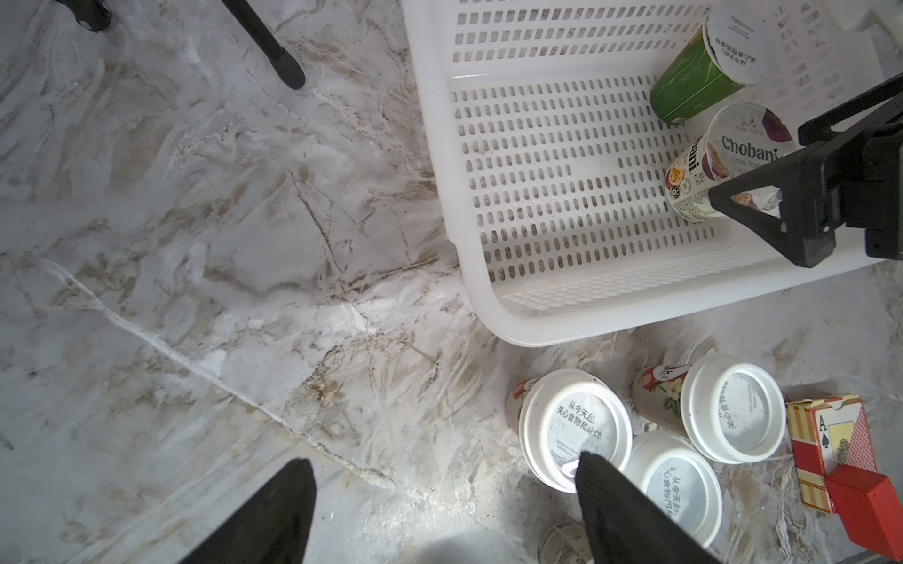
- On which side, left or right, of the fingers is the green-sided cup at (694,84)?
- Right
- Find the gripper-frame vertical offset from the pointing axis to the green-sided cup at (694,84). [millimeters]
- Up: 114 mm
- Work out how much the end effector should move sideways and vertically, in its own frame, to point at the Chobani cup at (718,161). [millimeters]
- Right: 216 mm / up: 61 mm
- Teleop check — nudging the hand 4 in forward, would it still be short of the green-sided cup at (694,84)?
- Yes
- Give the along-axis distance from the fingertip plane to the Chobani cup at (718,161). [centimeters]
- About 20.5 cm
